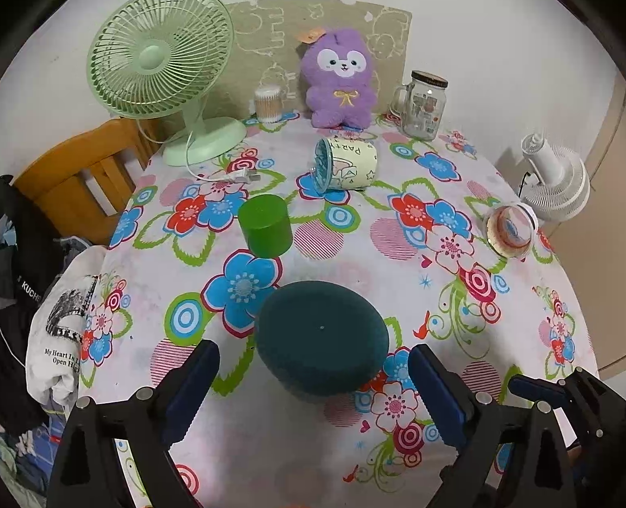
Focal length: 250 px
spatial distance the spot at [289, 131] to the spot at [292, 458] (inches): 19
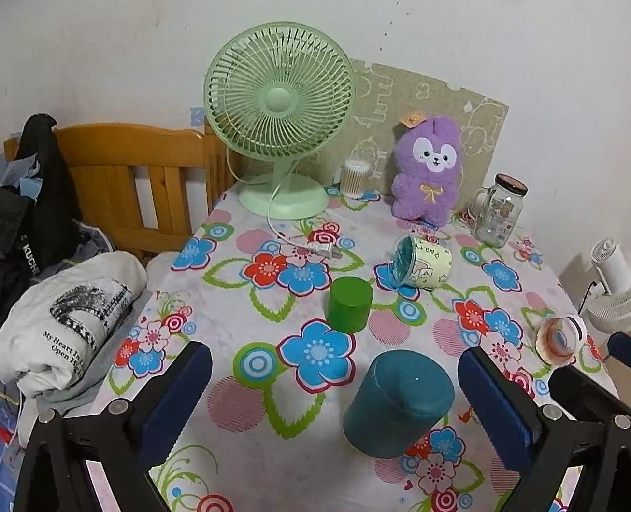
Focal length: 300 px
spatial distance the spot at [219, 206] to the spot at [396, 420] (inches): 18
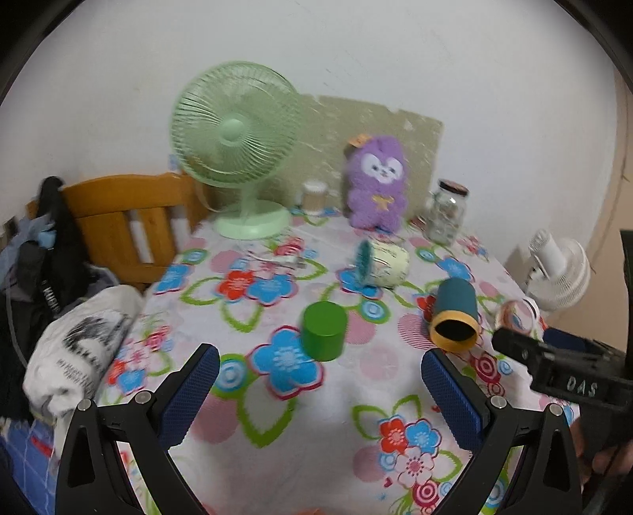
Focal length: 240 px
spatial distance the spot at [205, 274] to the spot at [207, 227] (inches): 7
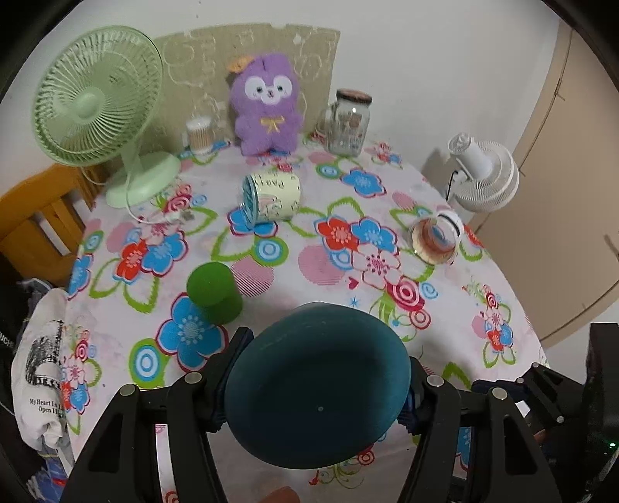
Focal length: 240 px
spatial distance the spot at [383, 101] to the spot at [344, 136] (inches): 10
